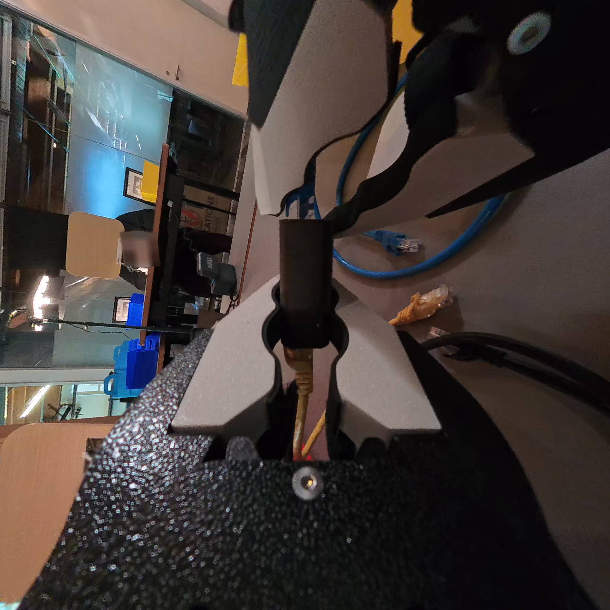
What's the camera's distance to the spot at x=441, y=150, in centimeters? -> 7.7 cm
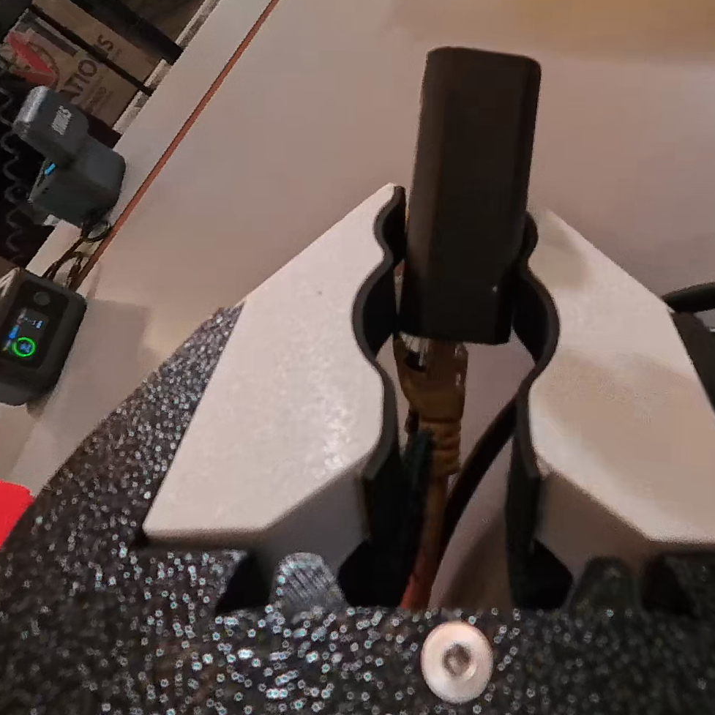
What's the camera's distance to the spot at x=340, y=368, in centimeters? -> 8.6 cm
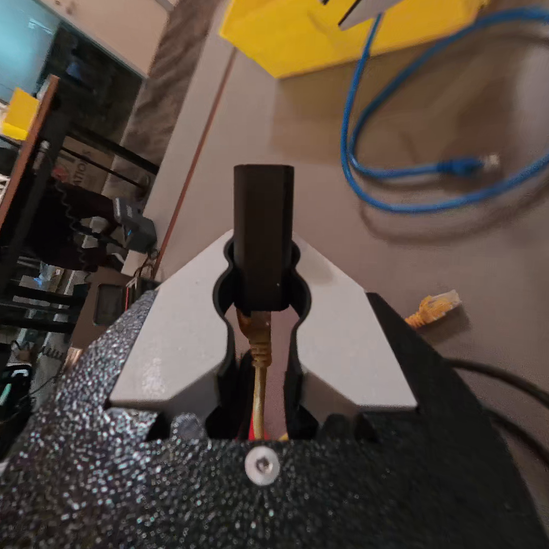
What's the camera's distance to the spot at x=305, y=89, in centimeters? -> 38.9 cm
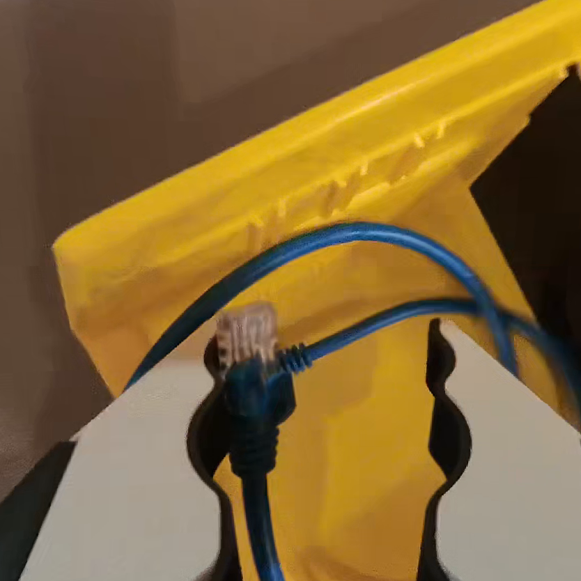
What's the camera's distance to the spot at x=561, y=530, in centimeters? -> 7.0 cm
